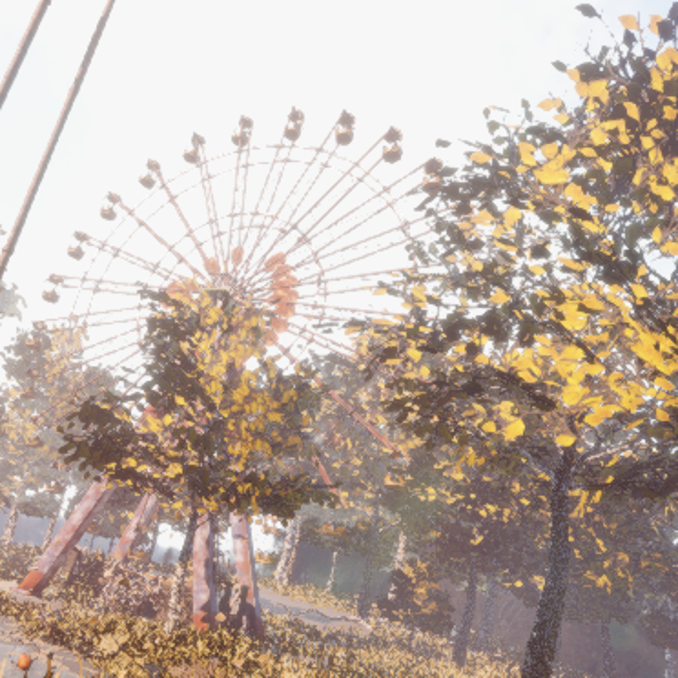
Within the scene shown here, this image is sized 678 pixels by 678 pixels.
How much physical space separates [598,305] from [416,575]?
38.5m

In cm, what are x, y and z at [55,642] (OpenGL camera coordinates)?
(-1344, -1443, -2487)

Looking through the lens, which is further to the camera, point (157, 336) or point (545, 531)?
point (545, 531)

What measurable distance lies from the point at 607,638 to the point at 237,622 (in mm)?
57688

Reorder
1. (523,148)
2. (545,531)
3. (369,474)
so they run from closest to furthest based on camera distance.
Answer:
(523,148) → (545,531) → (369,474)

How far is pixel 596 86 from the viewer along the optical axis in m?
29.5

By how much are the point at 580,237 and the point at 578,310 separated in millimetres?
2772

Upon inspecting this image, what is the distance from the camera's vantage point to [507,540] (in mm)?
50422

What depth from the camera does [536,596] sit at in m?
77.6

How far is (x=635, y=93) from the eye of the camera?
28941mm

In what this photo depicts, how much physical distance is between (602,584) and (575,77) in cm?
4017

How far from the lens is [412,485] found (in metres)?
56.3

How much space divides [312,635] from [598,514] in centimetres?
2692

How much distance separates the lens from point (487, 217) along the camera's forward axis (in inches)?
1245

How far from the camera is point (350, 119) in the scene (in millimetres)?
58681

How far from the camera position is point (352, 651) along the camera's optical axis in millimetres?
43787

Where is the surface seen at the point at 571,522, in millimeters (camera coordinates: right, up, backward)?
(18779, -15418, -49987)

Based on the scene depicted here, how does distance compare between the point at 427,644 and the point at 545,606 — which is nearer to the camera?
the point at 545,606

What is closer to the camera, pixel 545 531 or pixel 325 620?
pixel 545 531

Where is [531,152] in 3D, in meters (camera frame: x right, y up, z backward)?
(8.93, 8.75, -30.58)

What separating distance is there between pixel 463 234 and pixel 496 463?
13860 mm

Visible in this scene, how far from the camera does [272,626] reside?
5161 centimetres

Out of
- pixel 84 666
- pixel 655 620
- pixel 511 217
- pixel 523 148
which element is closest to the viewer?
pixel 84 666
